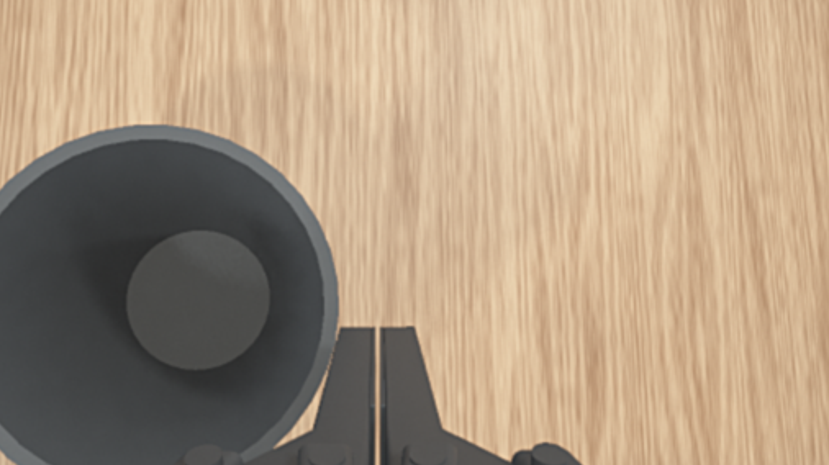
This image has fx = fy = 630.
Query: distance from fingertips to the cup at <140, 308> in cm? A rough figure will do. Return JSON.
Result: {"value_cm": 11}
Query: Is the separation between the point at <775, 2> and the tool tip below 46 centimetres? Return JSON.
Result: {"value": true}
